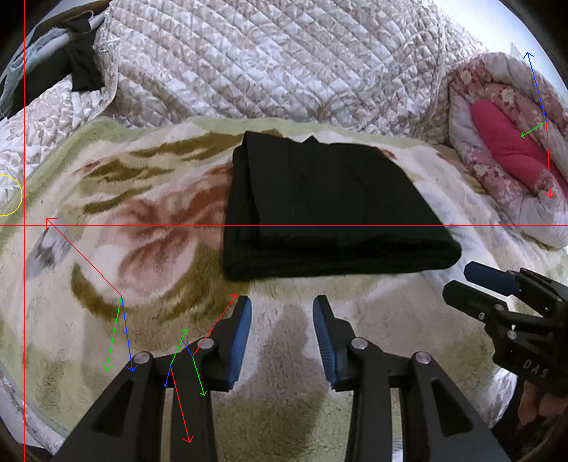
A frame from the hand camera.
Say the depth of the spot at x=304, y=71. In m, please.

0.338 m.

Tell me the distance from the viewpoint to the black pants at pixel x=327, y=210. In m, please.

0.162 m.

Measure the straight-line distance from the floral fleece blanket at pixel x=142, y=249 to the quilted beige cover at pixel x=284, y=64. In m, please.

0.420 m.

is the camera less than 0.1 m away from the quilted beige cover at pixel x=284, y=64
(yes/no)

No.

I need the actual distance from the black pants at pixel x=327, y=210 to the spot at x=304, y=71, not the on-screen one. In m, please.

0.368 m.

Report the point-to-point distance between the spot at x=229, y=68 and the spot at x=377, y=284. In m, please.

0.445 m.

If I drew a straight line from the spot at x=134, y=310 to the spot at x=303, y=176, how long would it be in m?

0.184 m.

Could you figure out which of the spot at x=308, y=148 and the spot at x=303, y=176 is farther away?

The spot at x=308, y=148.

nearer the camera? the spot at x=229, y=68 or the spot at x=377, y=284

The spot at x=377, y=284.

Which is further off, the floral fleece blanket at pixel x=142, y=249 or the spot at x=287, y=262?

The floral fleece blanket at pixel x=142, y=249.

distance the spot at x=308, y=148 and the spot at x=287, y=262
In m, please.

0.157 m.

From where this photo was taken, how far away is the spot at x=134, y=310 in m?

0.127 m.

